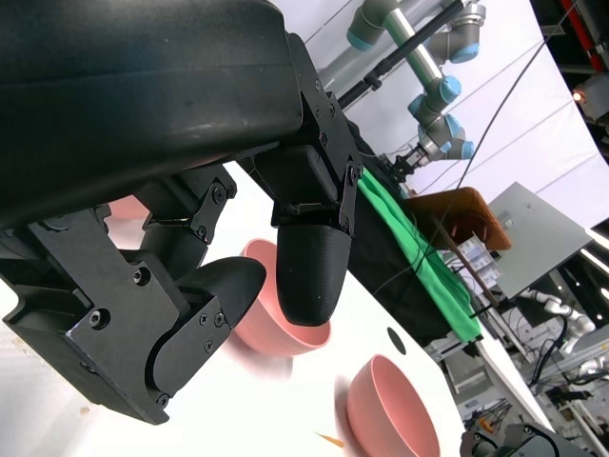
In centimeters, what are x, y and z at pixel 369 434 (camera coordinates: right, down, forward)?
(5.6, 19.3, 35.1)

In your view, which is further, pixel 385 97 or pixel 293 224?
pixel 385 97

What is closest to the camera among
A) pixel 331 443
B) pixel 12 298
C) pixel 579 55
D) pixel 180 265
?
pixel 180 265

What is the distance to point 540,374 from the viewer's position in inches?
104.80

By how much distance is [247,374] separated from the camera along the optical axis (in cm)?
31.1

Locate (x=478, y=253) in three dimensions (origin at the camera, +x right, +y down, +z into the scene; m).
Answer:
(0.476, 0.071, 1.061)

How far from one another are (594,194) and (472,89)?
1072 mm

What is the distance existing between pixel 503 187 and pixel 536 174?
20.0 cm

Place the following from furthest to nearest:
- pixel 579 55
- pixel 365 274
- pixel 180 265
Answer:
pixel 579 55
pixel 365 274
pixel 180 265

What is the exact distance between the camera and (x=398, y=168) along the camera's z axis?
4.715ft

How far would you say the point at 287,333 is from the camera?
289 mm

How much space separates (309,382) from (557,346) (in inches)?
114.40

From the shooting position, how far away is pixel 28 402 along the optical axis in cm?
17.7

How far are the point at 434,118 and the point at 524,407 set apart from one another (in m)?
1.025

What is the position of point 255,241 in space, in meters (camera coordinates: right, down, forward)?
(-0.048, 0.011, 0.335)

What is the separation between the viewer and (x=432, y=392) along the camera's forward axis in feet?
2.171

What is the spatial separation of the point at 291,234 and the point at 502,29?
2268 mm

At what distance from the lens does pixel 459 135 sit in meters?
1.420

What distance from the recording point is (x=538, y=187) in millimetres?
2285

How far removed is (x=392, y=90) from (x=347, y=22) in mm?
443

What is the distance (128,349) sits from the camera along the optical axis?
0.282ft

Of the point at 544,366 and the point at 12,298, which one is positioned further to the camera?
the point at 544,366

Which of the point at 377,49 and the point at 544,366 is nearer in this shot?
the point at 377,49
